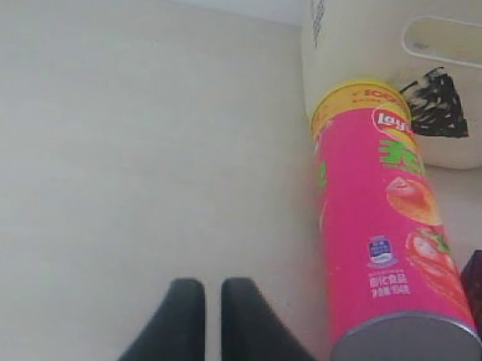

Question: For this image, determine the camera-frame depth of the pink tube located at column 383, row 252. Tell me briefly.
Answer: Approximately 0.298 m.

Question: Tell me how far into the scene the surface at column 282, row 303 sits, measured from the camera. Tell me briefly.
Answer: 0.346 m or so.

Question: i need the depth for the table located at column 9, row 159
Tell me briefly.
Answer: It's roughly 0.399 m from the lens.

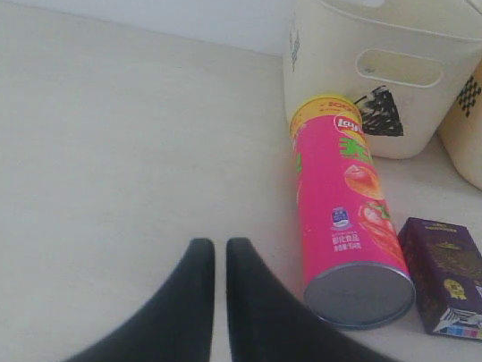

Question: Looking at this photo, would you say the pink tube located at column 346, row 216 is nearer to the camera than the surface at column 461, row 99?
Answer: Yes.

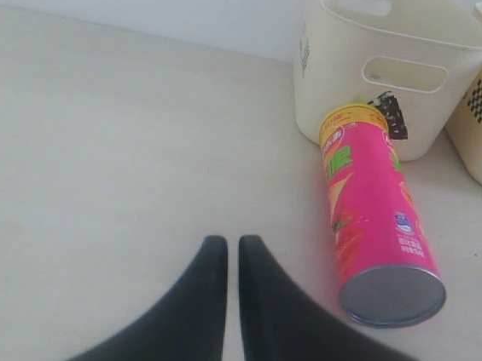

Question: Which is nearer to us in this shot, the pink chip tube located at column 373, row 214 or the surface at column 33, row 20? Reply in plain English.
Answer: Going with the pink chip tube located at column 373, row 214.

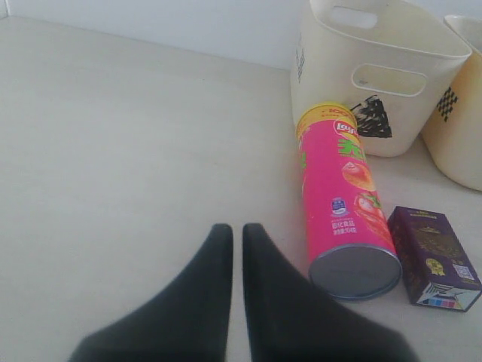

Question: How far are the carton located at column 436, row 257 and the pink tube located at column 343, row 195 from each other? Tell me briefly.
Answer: Roughly 0.088 m.

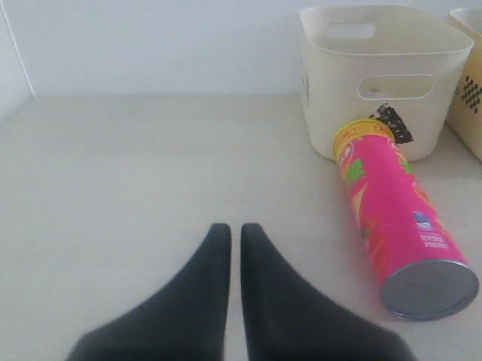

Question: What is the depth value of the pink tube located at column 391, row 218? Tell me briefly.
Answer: About 0.300 m.

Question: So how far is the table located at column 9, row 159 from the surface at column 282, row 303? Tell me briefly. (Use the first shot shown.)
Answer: approx 0.202 m

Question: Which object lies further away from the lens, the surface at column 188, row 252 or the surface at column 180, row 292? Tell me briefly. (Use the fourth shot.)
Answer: Looks like the surface at column 188, row 252.

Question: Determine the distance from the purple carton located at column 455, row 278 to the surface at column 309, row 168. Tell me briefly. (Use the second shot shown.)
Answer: They're about 0.126 m apart.

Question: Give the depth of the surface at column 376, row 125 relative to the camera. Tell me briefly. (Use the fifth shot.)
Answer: The depth is 0.418 m.

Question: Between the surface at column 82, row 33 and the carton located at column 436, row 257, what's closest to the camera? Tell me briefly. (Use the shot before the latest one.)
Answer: The carton located at column 436, row 257 is closer.

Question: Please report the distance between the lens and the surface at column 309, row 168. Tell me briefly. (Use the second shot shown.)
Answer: Its depth is about 0.354 m.

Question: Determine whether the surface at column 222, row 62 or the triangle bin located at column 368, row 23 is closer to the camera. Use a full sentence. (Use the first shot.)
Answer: The triangle bin located at column 368, row 23 is the nearer one.

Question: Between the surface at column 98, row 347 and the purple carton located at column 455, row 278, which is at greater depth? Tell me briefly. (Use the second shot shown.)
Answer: The purple carton located at column 455, row 278 is farther.

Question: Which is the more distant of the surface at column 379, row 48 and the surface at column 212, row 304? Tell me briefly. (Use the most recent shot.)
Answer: The surface at column 379, row 48 is more distant.

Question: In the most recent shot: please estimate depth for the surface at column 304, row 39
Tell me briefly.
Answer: Roughly 0.465 m from the viewpoint.

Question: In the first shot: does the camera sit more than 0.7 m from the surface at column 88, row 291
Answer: No.

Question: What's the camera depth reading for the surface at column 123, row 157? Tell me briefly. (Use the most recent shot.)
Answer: That's 0.516 m.

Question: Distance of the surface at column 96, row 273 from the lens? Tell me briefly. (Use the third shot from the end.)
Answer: That's 0.303 m.

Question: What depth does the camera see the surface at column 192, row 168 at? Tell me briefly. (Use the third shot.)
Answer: 0.413 m.

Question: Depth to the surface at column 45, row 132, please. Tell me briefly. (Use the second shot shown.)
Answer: That's 0.413 m.

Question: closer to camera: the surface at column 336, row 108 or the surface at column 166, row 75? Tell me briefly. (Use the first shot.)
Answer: It's the surface at column 336, row 108.

